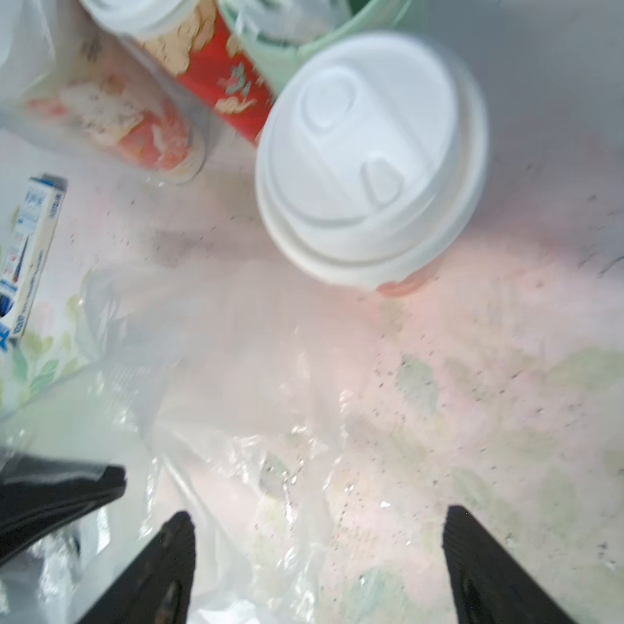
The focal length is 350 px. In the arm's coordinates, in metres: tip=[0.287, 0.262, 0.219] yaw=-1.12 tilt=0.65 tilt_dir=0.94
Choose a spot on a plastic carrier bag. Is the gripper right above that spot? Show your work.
Plastic carrier bag: pixel (209, 399)
Spot straight below the gripper: (396, 416)
Error right in the picture ≈ -0.182 m
Error up in the picture ≈ 0.005 m
Picture right, in the arm's axes = (cos(yaw), sin(yaw)) = (cos(-1.12), sin(-1.12)) = (0.436, -0.900)
Picture up, in the arm's axes = (-sin(yaw), cos(yaw)) = (0.900, 0.436)
Move = error right × picture right + error up × picture up = -0.182 × (0.436, -0.900) + 0.005 × (0.900, 0.436) = (-0.075, 0.166) m
New position = tip + move = (0.287, 0.262) + (-0.075, 0.166) = (0.212, 0.428) m
Length of the move = √((-0.075)² + 0.166²) = 0.182 m
Lined up (within 0.02 m)? 0.182 ≥ 0.02, so no
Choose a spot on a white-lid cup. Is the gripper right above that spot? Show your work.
White-lid cup: pixel (373, 157)
Spot straight below the gripper: (396, 416)
Error right in the picture ≈ 0.013 m, ignoring height (the point only appears left of the landing spot because of the viewpoint)
Error up in the picture ≈ 0.109 m
Picture right, in the arm's axes = (cos(yaw), sin(yaw)) = (cos(-1.12), sin(-1.12)) = (0.436, -0.900)
Picture up, in the arm's axes = (-sin(yaw), cos(yaw)) = (0.900, 0.436)
Move = error right × picture right + error up × picture up = 0.013 × (0.436, -0.900) + 0.109 × (0.900, 0.436) = (0.104, 0.036) m
New position = tip + move = (0.287, 0.262) + (0.104, 0.036) = (0.391, 0.298) m
Length of the move = √(0.104² + 0.036²) = 0.110 m
Lined up (within 0.02 m)? 0.110 ≥ 0.02, so no
